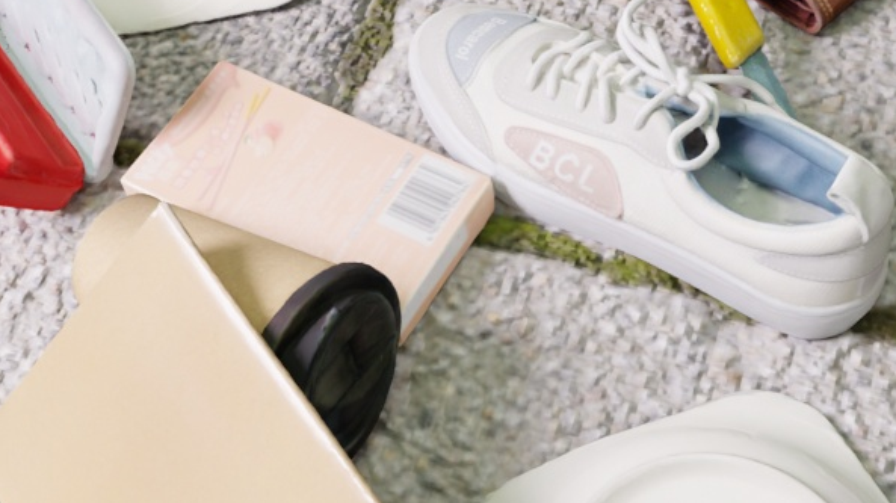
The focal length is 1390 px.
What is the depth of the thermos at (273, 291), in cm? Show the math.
Edges: (101, 212), (393, 382)
True size parallel to the image plane ~ 14.2 cm
Apparent size = sqrt((393 - 101)**2 + (382 - 212)**2) = 338 px
Depth = focal length * true size / apparent size = 1390 * 14.2 / 338 = 58.4 cm
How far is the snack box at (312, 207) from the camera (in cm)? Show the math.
Edges: (174, 116), (456, 266)
True size parallel to the image plane ~ 14.9 cm
Apparent size = sqrt((456 - 174)**2 + (266 - 116)**2) = 319 px
Depth = focal length * true size / apparent size = 1390 * 14.9 / 319 = 64.9 cm
